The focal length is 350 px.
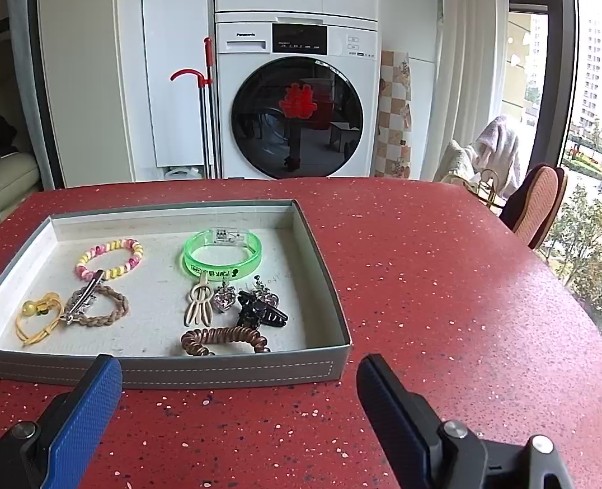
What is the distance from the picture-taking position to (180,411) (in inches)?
7.48

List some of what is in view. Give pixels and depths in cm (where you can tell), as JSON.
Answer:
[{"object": "green bangle", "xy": [223, 253]}, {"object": "grey tray", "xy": [158, 372], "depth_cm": 18.8}, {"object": "beaded bracelet", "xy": [108, 257]}]

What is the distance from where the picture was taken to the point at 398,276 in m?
0.335

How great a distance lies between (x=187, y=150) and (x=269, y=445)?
1.276 metres

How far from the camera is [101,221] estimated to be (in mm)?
340

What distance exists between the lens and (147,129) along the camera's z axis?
117.3cm

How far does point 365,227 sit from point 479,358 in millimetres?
212

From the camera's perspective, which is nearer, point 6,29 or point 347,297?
point 347,297

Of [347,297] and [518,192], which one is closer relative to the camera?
[347,297]

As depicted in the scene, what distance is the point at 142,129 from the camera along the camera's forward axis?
1128 mm

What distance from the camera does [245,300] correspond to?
26.7cm

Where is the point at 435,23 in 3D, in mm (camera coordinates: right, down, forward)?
(651, -986, 1232)

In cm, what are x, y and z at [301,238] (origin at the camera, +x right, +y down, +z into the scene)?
(0.0, -0.6, 34.3)

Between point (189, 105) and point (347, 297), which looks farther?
point (189, 105)

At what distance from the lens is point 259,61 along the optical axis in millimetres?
1102

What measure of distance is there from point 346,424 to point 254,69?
1194mm

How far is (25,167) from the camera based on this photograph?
828mm

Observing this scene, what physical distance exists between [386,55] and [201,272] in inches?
50.25
